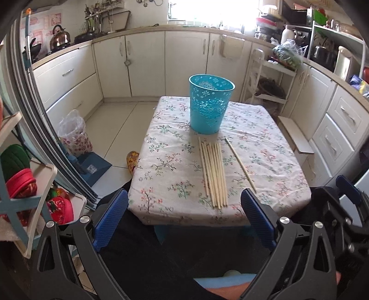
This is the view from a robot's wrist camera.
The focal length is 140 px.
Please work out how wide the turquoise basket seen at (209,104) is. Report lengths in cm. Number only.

10.9

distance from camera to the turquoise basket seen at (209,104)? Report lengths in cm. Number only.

35.6

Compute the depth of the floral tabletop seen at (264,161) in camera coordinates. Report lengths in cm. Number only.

37.4

